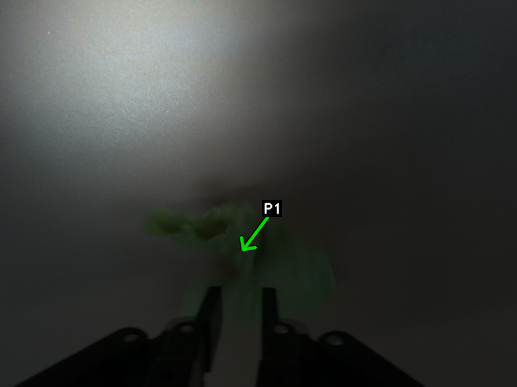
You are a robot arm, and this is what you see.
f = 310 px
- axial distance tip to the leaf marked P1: 5.5 cm
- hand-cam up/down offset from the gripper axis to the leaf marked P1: 2.1 cm up
